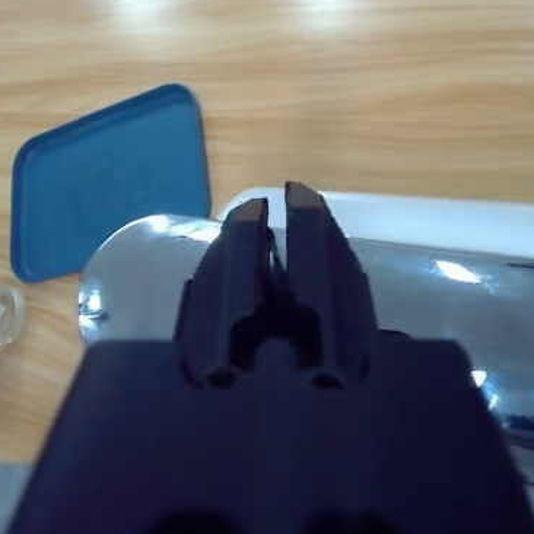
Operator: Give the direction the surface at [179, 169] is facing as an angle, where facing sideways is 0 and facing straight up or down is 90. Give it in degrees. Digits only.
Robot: 89
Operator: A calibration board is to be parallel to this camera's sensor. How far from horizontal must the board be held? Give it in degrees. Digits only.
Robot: 22
